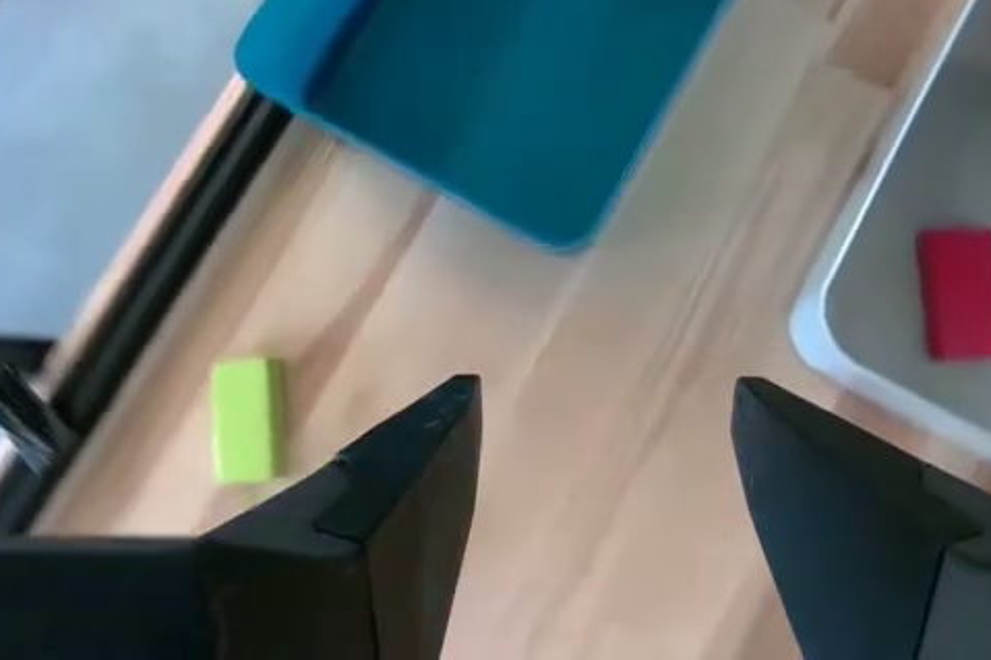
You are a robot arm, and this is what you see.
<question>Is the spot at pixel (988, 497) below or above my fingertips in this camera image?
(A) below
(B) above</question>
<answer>A</answer>
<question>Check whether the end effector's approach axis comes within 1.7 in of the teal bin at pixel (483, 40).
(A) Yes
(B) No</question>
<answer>B</answer>
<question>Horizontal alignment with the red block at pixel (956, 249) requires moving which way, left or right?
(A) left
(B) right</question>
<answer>B</answer>
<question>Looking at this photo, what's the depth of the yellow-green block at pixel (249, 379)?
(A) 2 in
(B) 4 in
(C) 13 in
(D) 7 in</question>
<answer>C</answer>
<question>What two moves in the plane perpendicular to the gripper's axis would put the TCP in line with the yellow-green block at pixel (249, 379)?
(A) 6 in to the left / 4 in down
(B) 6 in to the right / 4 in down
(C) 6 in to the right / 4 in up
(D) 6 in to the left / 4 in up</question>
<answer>A</answer>
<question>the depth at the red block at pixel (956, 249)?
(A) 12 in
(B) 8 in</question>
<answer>A</answer>
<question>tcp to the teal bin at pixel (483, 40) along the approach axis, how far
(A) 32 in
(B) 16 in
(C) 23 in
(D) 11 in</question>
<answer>D</answer>
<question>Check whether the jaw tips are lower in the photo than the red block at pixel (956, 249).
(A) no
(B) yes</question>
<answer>B</answer>
